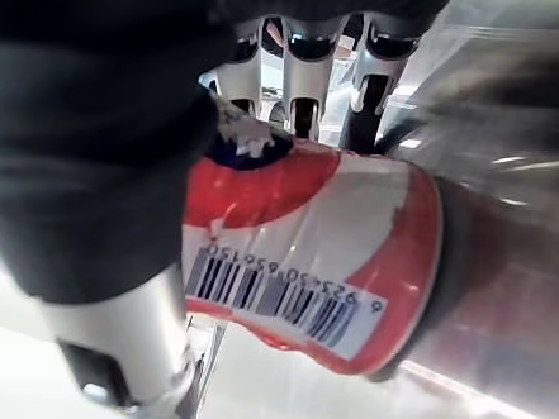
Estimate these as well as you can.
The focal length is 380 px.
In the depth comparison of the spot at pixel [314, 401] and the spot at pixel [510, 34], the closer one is the spot at pixel [510, 34].
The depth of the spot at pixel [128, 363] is eight centimetres.
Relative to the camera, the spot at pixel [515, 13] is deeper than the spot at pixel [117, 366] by seven centimetres.
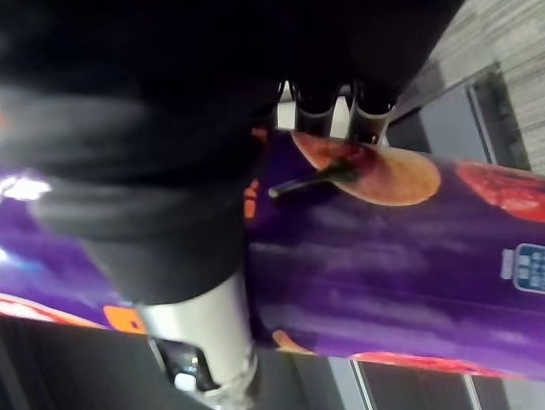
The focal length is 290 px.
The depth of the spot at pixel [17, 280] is eight centimetres.
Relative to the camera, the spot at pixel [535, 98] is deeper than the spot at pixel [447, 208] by forty-six centimetres.
